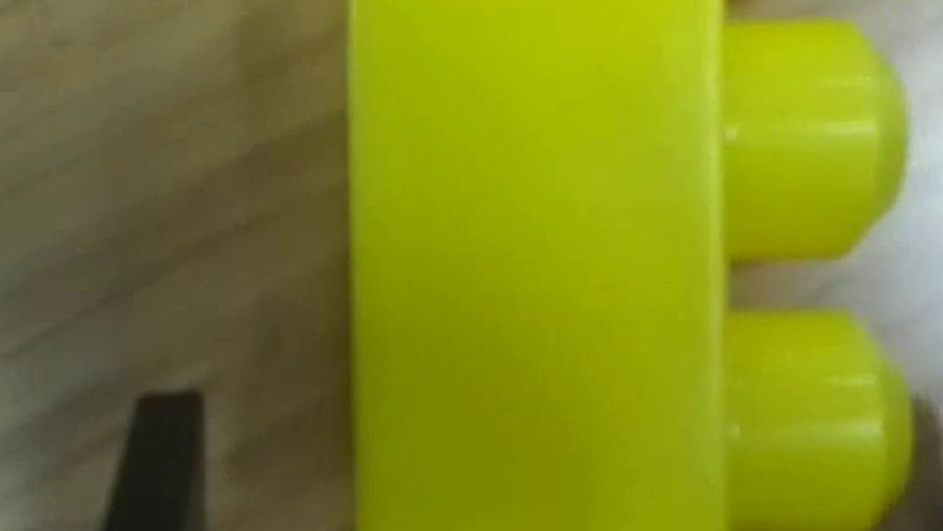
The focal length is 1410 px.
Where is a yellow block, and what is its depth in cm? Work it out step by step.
Pixel: (618, 432)
Opposite edges: (351, 131), (901, 126)
Size in the image = sqrt((901 - 351)**2 + (131 - 126)**2) = 550 px
True size ~ 5.3 cm
Depth = focal length * true size / size in the image = 1410 * 5.3 / 550 = 13.6 cm
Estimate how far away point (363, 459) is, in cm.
13.4
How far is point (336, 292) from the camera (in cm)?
16.6
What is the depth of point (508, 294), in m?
0.132
